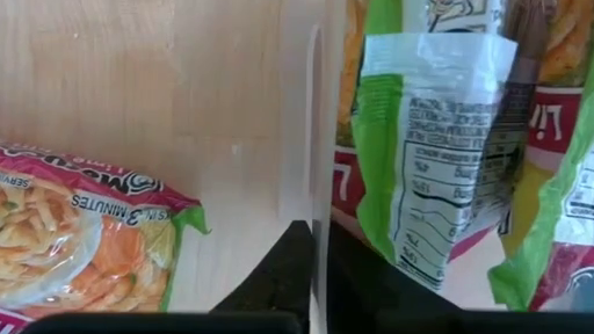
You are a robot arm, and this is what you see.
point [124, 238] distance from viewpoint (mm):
116
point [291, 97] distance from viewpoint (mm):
156
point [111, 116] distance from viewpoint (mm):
134
